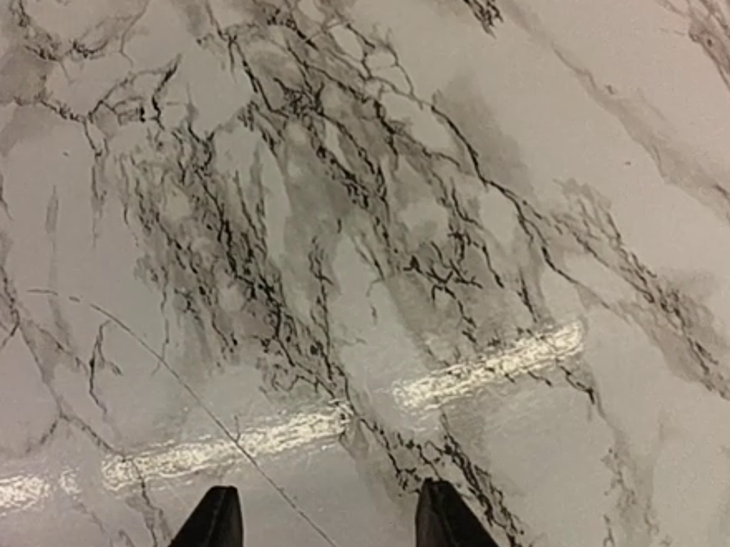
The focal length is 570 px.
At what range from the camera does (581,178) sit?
8.02 inches

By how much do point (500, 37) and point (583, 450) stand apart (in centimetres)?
16.4

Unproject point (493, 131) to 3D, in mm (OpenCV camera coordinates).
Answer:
(49, -53, 209)

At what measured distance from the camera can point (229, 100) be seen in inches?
8.46

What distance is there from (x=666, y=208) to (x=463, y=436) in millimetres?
116

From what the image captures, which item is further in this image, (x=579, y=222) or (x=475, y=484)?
(x=579, y=222)

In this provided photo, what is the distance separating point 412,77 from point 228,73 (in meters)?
0.075

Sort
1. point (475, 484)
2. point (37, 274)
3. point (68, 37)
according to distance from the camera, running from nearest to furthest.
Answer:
point (475, 484), point (37, 274), point (68, 37)

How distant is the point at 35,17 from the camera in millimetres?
232

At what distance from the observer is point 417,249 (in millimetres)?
198

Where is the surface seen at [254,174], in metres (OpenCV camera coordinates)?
(-0.041, -0.036, 0.206)

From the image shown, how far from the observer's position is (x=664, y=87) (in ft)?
0.701

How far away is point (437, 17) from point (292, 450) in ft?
0.588

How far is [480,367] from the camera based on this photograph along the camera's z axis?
0.188 meters

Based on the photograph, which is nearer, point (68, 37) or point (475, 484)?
point (475, 484)

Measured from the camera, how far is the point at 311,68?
0.218 metres

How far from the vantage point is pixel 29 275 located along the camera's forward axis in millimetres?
198

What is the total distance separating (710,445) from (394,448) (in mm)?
116

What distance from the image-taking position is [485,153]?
0.207 m

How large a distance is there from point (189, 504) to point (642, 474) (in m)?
0.155

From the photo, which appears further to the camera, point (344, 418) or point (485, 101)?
point (485, 101)

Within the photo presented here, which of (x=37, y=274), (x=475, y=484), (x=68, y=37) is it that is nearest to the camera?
(x=475, y=484)

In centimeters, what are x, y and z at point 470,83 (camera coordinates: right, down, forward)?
(4.2, -7.4, 21.5)
